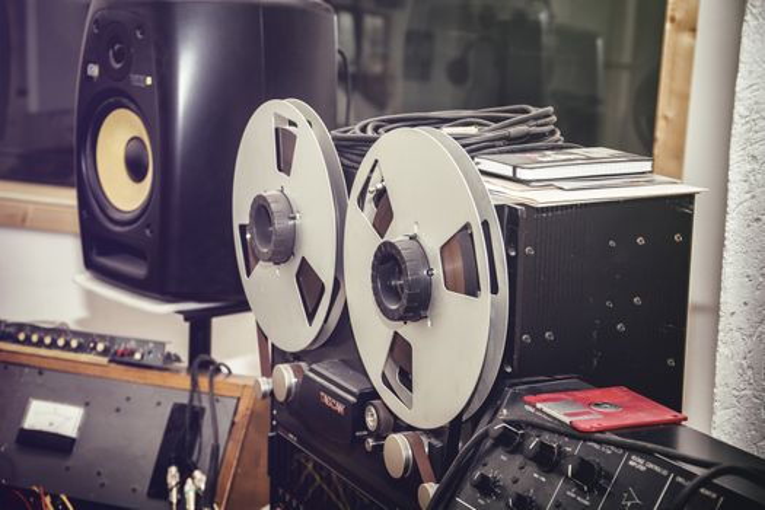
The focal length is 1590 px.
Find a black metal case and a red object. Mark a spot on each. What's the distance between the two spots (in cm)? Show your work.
Black metal case: at (601, 292), depth ≈ 148.6 cm
Red object: at (603, 408), depth ≈ 140.8 cm
Difference in the image plane ≈ 10.2 cm
Depth difference = 148.6 - 140.8 = 7.8 cm
Distance = √(difference in the image plane² + depth difference²) = √(10.2² + 7.8²) = 12.8 cm
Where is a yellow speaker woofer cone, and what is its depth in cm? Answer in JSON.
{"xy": [124, 161], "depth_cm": 203.2}
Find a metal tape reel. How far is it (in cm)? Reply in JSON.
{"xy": [455, 263], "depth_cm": 144.8}
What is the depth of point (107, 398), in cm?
208.7
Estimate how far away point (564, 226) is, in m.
1.452
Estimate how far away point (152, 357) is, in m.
2.102
